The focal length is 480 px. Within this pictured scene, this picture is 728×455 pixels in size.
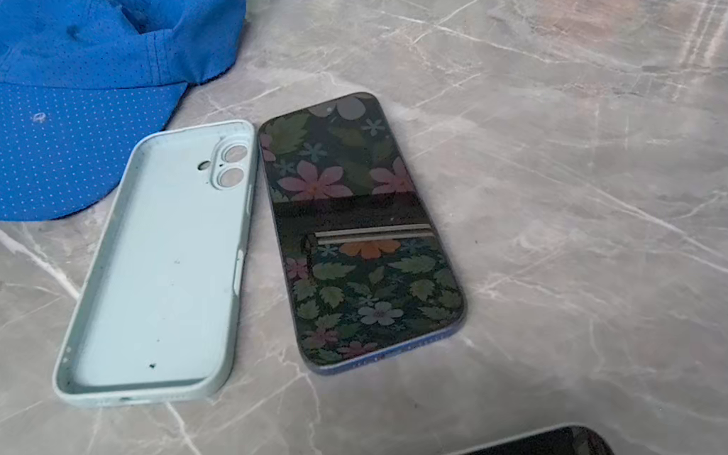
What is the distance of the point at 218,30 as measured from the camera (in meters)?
0.307

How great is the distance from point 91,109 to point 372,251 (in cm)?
19.2

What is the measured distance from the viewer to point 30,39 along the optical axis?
0.288 meters

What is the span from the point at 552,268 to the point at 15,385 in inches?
9.40

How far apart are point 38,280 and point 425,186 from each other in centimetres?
20.2

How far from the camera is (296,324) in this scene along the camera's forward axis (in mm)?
199

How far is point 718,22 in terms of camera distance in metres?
0.301

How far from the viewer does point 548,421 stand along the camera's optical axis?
0.564 feet

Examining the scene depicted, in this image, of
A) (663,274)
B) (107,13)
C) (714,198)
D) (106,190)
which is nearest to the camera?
(663,274)

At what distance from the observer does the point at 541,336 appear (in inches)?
7.54

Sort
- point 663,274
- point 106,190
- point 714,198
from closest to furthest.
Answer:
point 663,274
point 714,198
point 106,190

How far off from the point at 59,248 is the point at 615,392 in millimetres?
266

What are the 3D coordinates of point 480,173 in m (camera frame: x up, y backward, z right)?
(0.026, -0.246, 0.059)

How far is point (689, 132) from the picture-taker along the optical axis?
24.8cm

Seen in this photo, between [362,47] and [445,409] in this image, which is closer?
[445,409]

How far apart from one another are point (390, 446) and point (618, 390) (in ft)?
0.277

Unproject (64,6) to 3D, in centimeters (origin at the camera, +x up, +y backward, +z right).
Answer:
(13.9, -31.1, -20.0)

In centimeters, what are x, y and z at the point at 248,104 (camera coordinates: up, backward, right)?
(7.4, -30.3, -7.3)

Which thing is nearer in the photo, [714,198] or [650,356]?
[650,356]

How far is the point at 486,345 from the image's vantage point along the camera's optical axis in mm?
192

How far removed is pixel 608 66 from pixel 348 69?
0.156m

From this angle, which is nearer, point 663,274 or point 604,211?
point 663,274

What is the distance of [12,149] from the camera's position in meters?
0.253
